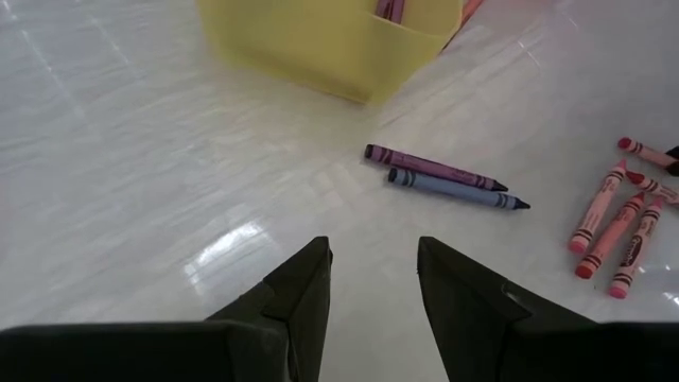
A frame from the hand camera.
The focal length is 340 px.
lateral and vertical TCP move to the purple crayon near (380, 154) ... 11 millimetres to the right, then 10 millimetres up.
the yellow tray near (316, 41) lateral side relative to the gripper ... Left.
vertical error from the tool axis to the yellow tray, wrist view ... 68 millimetres up.
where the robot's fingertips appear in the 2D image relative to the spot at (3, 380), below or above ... Above.
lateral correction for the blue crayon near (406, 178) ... Right.
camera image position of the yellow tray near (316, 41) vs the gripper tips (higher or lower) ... Higher.
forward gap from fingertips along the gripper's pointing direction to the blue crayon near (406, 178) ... 88 millimetres.
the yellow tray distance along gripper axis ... 90 millimetres.
